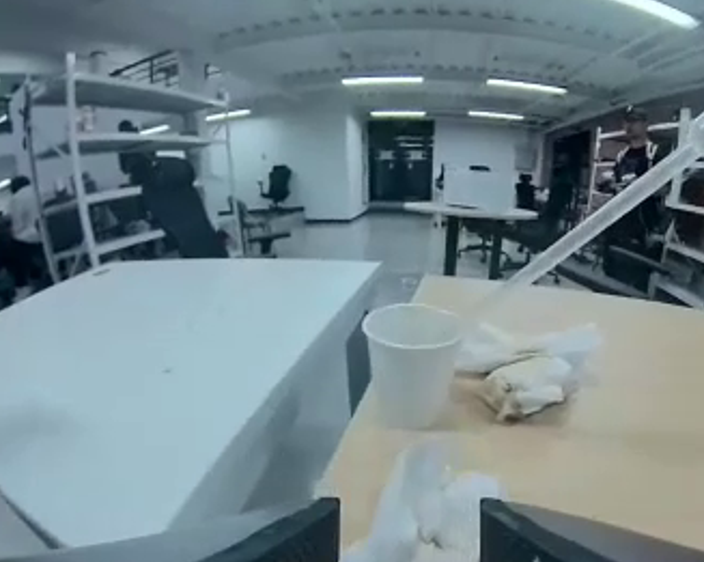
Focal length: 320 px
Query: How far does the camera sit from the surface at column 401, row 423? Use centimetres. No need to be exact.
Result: 21 centimetres, roughly.
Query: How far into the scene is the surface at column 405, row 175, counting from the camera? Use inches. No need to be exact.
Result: Maybe 244 inches.
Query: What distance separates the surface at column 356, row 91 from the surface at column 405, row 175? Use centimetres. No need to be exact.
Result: My estimate is 188 centimetres.
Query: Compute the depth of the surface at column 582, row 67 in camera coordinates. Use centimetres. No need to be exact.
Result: Estimated at 372 centimetres.
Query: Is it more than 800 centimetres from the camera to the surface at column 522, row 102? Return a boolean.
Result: false
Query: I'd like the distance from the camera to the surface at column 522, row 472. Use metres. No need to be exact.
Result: Estimated at 0.16 metres.
